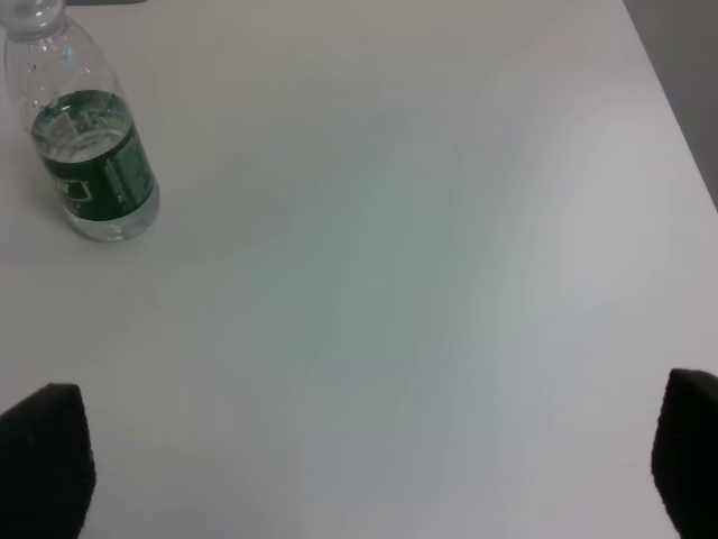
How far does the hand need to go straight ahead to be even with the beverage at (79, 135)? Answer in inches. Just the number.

10.0

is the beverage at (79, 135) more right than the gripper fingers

No

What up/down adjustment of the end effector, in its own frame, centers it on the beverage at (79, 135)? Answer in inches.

up 0.2

